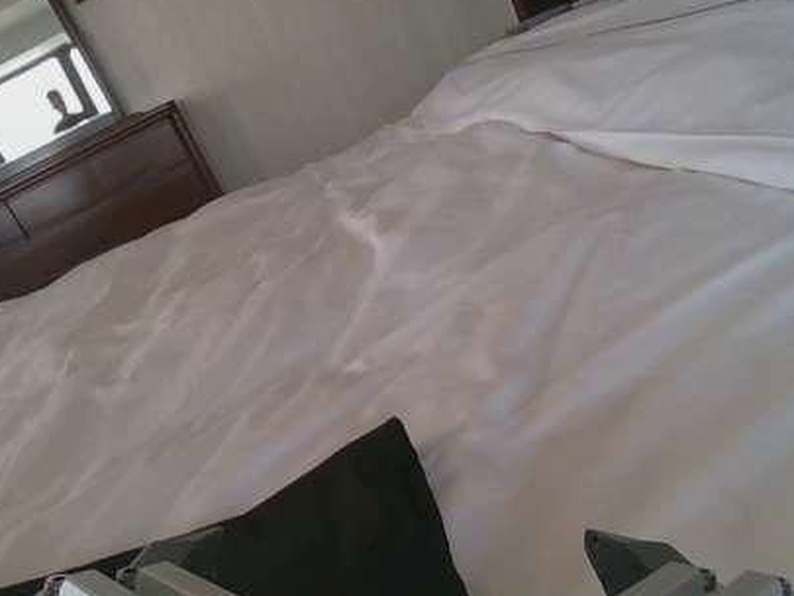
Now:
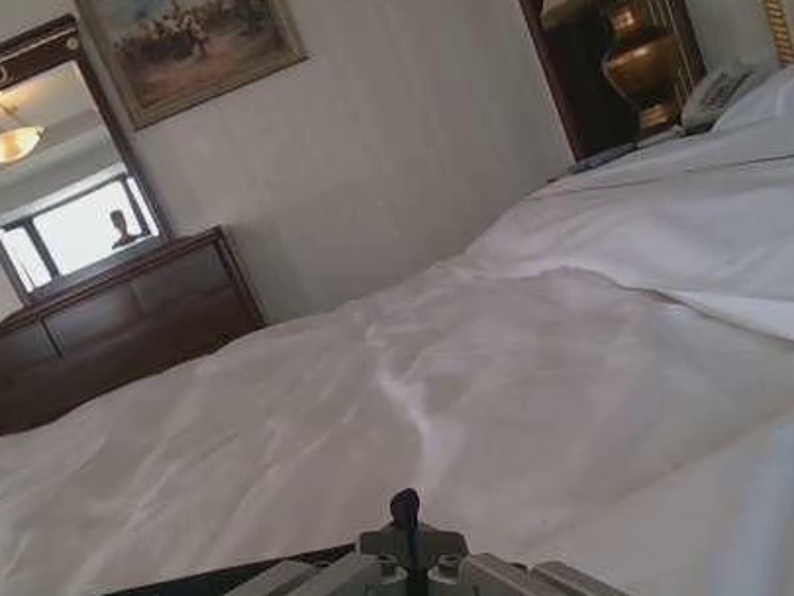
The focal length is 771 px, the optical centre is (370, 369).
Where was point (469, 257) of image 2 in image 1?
[414, 119]
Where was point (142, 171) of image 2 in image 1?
[87, 45]
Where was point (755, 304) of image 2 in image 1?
[612, 135]
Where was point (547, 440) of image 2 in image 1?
[464, 236]
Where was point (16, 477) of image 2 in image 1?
[34, 323]
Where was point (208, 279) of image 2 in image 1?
[166, 154]
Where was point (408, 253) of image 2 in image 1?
[359, 122]
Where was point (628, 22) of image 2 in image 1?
out of view
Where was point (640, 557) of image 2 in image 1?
[509, 283]
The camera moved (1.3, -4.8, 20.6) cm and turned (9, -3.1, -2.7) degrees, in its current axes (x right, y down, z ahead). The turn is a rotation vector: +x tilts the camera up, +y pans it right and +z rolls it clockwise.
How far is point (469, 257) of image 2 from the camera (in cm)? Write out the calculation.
In image 1: (414, 119)
Lens distortion: small
With the camera's turn undone = (414, 119) rotated by (-9, 3.1, 2.7) degrees = (462, 250)
Parallax in x = 462 − 469 = -7 px, too small to triangulate
Depth by eye ≈ 140.9 cm
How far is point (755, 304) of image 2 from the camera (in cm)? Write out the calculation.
In image 1: (612, 135)
Lens distortion: small
With the camera's turn undone = (612, 135) rotated by (-9, 3.1, 2.7) degrees = (658, 271)
Parallax in x = 658 − 755 = -97 px
Pixels from centre = 658 − 370 = 288 px
Depth = (focal length × move right − pixels from centre × move ahead) ÷ parallax = (771 × 1.3 − 288 × 20.6) ÷ (-97) = (1002.3 − 5932.8) ÷ (-97) = -4930.5 ÷ (-97) = 50.8 cm
